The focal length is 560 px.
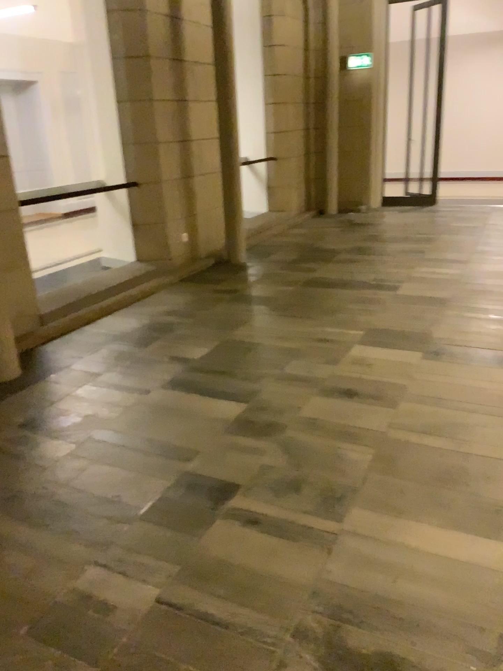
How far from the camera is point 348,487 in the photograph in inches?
91.9

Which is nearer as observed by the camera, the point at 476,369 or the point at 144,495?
the point at 144,495

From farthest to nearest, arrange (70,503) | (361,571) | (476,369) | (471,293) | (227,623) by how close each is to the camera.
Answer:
(471,293), (476,369), (70,503), (361,571), (227,623)

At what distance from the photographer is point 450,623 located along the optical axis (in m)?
1.68

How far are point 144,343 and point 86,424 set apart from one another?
1161mm

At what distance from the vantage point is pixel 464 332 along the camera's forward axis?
12.9 feet

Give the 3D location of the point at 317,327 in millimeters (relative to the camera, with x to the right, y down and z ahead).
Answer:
(493, -4, 4145)

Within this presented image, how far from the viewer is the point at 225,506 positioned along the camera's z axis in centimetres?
226

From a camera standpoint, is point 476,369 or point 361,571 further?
point 476,369

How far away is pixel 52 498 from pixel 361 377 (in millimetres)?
1832

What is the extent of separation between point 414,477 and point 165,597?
3.77ft

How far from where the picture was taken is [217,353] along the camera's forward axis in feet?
12.3

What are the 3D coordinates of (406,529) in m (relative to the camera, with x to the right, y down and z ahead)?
(0.58, 0.75, 2.07)

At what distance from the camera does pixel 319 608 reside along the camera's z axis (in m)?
1.76

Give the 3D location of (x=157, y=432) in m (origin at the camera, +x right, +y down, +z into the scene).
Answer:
(-0.47, 0.53, 2.83)

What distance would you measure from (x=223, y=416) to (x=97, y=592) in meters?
1.23

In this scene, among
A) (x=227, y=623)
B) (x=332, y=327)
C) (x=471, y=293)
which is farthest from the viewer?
(x=471, y=293)

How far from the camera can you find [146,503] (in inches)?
90.4

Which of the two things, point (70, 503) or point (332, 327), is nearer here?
point (70, 503)

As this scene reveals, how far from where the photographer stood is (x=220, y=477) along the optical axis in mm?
2453

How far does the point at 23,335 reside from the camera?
13.6 feet

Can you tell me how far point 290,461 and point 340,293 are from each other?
8.51 ft

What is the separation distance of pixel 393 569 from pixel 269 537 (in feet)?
1.48
